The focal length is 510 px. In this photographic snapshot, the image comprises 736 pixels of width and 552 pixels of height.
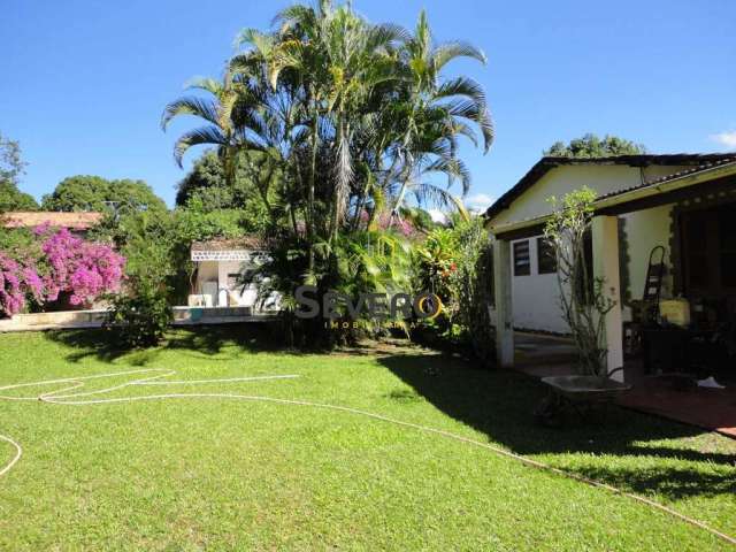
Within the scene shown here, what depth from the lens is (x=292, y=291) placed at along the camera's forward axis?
11.4m

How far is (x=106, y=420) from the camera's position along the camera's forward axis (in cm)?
626

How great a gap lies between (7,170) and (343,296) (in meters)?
11.6

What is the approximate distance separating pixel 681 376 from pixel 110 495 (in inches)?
271

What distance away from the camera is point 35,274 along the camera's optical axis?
1320 cm

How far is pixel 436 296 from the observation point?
41.1ft

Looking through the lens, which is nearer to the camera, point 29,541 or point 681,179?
point 29,541

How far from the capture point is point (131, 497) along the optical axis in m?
3.98

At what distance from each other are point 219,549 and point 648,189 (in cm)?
570

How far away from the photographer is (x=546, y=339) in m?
12.0

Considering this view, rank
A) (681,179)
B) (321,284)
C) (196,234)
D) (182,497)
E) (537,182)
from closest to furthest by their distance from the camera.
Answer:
(182,497) → (681,179) → (321,284) → (537,182) → (196,234)

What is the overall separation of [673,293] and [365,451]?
732 centimetres

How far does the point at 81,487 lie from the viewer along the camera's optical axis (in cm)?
423

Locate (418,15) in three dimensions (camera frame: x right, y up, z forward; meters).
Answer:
(1.09, 5.69, 11.24)

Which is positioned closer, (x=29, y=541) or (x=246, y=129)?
(x=29, y=541)

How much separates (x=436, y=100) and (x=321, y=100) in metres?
2.62

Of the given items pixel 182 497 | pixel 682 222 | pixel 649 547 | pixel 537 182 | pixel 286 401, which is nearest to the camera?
pixel 649 547

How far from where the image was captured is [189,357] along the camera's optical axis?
36.6 ft

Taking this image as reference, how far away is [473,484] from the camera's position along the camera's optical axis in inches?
162

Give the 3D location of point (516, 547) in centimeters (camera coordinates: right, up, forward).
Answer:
(91, -167, 315)

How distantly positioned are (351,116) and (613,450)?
888cm

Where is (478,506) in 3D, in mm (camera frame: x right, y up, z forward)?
(802, -1667, 3721)

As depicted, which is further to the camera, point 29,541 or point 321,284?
point 321,284
